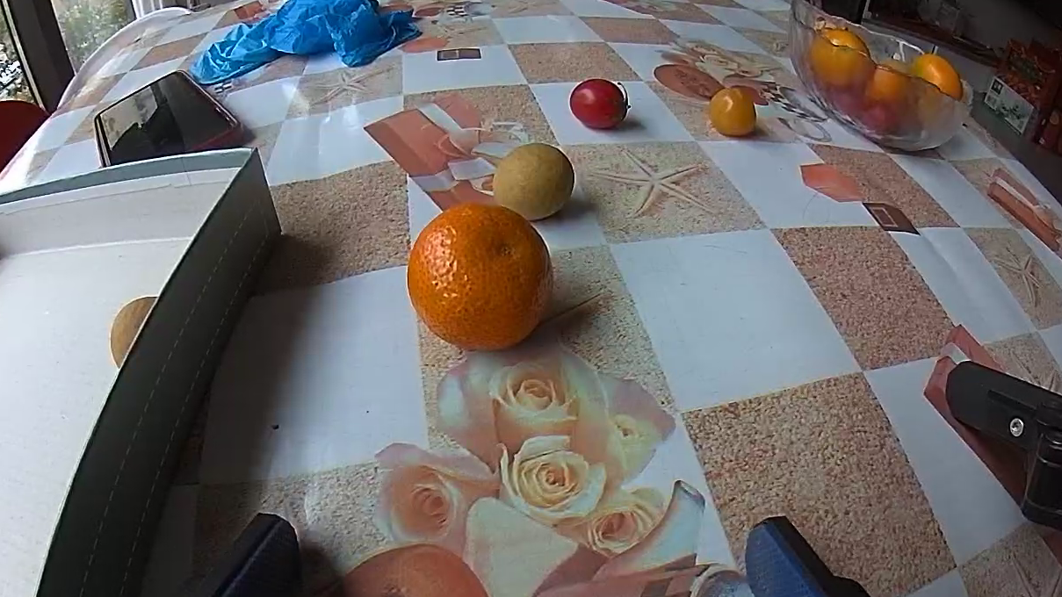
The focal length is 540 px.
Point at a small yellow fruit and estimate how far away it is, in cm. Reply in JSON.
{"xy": [532, 183], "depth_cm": 16.6}
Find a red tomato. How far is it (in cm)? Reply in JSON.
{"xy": [601, 103], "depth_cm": 21.2}
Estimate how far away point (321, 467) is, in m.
0.125
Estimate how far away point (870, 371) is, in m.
0.143
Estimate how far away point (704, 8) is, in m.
0.384
